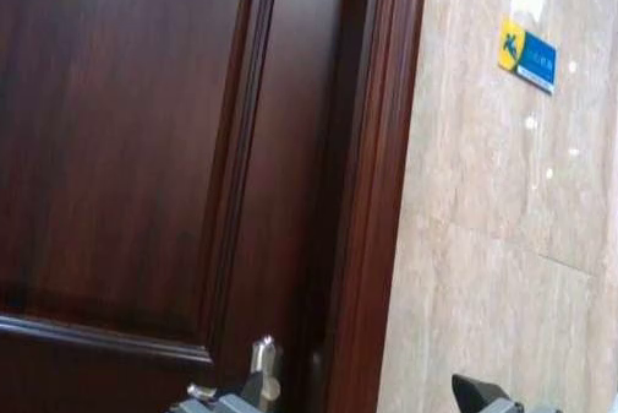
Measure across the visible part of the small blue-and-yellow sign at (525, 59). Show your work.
Actual size: about 6.5 cm
Edges: (518, 73), (538, 38)
Apparent size = sqrt((538 - 518)^2 + (73 - 38)^2) = 40 px
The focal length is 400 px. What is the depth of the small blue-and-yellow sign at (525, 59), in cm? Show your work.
Distance from the camera = focal length * actual size / apparent size = 400 * 6.5 / 40 = 65.0 cm
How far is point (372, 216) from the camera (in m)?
0.512
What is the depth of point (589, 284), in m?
0.685
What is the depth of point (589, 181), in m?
0.696
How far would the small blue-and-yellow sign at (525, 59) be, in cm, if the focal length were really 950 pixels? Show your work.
Distance from the camera = focal length * actual size / apparent size = 950 * 6.5 / 40 = 154.4 cm
